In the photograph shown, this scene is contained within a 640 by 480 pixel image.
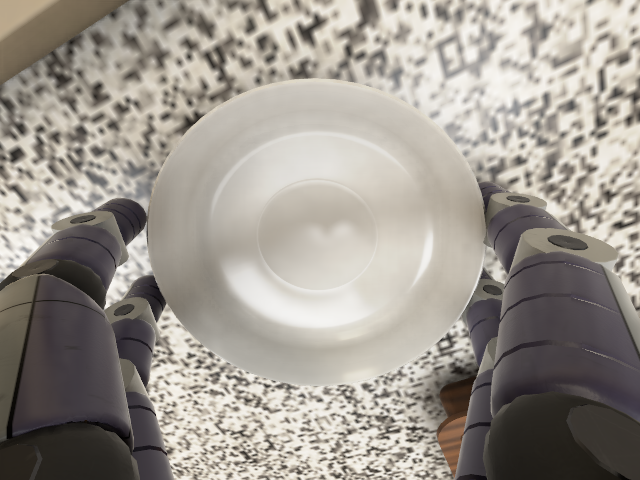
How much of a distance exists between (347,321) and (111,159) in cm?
20.9

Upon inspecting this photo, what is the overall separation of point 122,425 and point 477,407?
0.124 meters

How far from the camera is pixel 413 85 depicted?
0.176m

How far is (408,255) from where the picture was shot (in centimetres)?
20.7

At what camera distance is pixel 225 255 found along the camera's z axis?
209mm

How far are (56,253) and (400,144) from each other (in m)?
0.171

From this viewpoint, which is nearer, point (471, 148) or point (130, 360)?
point (130, 360)

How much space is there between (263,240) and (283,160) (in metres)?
0.062

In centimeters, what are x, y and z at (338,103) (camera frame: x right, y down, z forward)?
(1.0, -7.1, 14.8)

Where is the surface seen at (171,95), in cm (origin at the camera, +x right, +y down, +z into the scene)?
(-9.4, -9.2, 18.0)

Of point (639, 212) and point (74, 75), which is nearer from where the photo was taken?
point (74, 75)

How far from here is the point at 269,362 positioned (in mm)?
214

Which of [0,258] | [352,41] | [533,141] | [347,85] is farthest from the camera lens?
[0,258]

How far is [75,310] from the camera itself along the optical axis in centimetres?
8.1

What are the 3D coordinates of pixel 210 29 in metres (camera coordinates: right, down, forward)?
(-0.064, -0.123, 0.166)

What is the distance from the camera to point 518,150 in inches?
7.49

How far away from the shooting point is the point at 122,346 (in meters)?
0.145

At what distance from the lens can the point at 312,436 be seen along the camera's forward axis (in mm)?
313

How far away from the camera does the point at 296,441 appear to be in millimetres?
317

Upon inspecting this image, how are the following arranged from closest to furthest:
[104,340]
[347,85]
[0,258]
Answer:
1. [104,340]
2. [347,85]
3. [0,258]

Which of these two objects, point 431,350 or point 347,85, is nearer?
point 347,85

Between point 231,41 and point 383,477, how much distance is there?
457 mm

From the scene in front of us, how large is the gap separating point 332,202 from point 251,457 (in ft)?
1.049
